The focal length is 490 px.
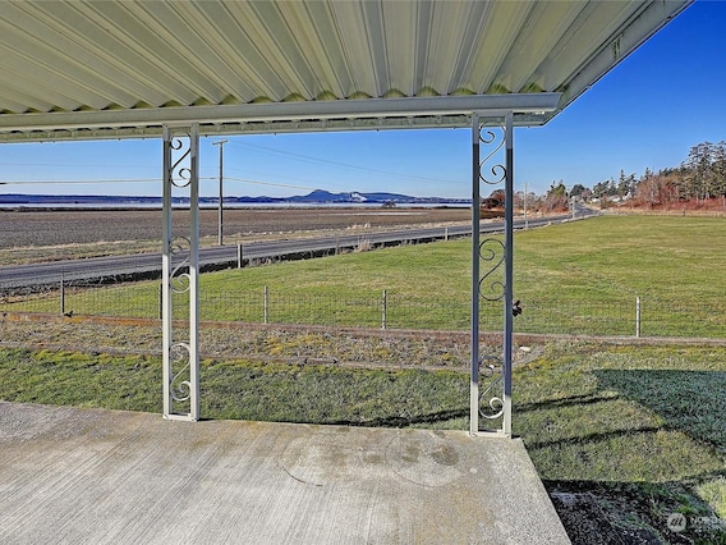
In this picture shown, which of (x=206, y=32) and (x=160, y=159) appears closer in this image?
(x=206, y=32)

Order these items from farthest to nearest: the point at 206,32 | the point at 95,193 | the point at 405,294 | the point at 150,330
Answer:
1. the point at 95,193
2. the point at 405,294
3. the point at 150,330
4. the point at 206,32

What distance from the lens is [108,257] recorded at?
13.6 m

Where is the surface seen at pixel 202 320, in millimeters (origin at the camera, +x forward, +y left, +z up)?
(5998, 1971, -589)

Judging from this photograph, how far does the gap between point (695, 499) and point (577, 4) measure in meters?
2.51

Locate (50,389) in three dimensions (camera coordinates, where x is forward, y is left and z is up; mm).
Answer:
(3868, 2491, -932)

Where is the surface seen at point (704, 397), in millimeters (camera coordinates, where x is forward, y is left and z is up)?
(3870, -2647, -966)

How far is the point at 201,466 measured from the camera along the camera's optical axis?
1938 mm

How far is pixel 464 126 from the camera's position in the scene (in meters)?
2.41

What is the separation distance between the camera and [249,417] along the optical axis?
3.48m

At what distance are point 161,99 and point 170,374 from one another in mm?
1322

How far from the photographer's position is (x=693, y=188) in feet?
53.9

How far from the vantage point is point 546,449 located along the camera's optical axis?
9.89ft

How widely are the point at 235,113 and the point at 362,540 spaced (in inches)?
69.0

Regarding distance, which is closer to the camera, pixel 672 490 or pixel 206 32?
pixel 206 32

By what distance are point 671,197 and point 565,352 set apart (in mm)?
16591

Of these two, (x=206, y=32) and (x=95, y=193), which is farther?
(x=95, y=193)

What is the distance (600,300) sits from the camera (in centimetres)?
870

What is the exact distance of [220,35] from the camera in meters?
1.40

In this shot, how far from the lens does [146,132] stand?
2.63 metres

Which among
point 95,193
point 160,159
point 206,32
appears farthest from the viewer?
point 95,193

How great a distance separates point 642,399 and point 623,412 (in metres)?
0.36

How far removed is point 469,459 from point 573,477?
1.05 meters
